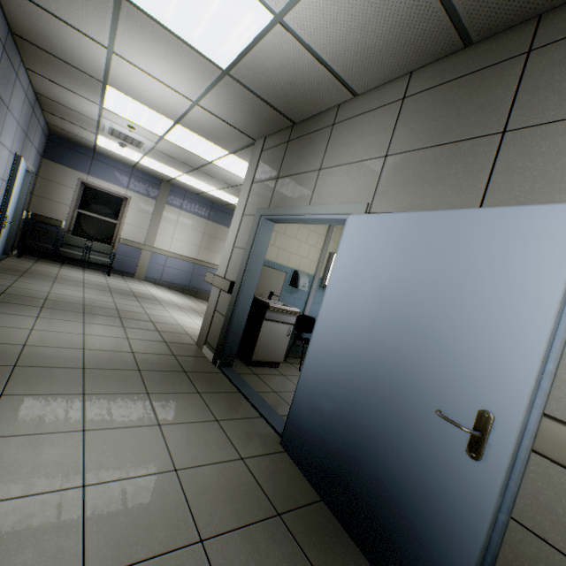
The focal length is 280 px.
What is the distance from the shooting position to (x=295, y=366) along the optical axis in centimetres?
483

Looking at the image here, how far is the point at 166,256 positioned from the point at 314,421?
880 centimetres

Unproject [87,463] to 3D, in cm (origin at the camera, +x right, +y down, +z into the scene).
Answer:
(-116, 108, 169)

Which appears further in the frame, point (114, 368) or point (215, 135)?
point (215, 135)

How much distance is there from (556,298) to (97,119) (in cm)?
714

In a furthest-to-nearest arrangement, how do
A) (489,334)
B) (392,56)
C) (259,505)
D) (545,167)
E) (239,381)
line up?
(239,381) → (392,56) → (259,505) → (545,167) → (489,334)

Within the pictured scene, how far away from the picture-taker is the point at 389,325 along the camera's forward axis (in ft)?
5.90

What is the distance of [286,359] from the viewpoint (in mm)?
5098

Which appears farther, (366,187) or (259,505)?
(366,187)

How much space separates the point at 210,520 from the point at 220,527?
0.07 meters

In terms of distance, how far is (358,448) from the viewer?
1.77 meters

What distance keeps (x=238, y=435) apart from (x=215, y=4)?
3.48m

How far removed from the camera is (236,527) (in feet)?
5.13

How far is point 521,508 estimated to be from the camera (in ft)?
4.19

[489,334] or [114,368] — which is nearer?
[489,334]

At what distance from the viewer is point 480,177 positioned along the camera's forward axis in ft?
5.65

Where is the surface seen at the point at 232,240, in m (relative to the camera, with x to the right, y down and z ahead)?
(-0.76, -0.63, 4.23)

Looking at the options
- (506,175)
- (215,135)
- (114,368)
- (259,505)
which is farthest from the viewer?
(215,135)

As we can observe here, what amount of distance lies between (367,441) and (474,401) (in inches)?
27.4

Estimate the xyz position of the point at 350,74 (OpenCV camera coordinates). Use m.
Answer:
(0.60, -1.85, 2.51)

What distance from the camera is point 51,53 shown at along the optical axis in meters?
3.61

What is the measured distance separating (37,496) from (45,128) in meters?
8.48

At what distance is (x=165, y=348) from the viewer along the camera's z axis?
388cm
